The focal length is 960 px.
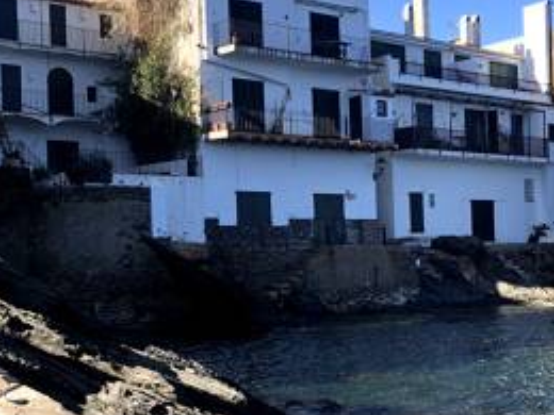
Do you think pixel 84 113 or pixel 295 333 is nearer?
pixel 295 333

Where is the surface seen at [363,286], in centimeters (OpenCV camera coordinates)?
(382, 349, 4225)

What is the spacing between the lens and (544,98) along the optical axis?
55272mm

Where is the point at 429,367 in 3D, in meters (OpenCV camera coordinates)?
(3.80, 4.00, 23.59)

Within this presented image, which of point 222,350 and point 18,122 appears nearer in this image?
point 222,350

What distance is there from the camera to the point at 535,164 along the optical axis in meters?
52.9

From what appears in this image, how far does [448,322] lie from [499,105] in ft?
68.3

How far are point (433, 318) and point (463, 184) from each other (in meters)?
13.7

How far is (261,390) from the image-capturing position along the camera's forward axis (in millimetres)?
21164

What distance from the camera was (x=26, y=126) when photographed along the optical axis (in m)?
41.0

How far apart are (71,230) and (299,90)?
14291mm

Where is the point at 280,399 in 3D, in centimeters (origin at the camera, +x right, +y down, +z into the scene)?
(7, 397, 1983)

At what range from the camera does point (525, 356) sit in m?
25.1

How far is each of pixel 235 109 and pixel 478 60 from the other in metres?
18.8

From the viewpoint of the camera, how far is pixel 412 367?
77.9 feet

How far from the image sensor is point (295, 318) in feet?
129

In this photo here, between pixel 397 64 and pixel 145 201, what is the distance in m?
18.0

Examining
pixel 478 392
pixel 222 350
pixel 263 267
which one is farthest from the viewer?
pixel 263 267

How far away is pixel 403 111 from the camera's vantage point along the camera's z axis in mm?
49173

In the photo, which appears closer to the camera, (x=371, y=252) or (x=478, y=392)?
(x=478, y=392)

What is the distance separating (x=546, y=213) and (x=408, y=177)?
10.6 m

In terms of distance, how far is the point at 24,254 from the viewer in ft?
112

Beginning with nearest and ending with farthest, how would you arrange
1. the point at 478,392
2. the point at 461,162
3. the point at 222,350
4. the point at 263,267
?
the point at 478,392 → the point at 222,350 → the point at 263,267 → the point at 461,162
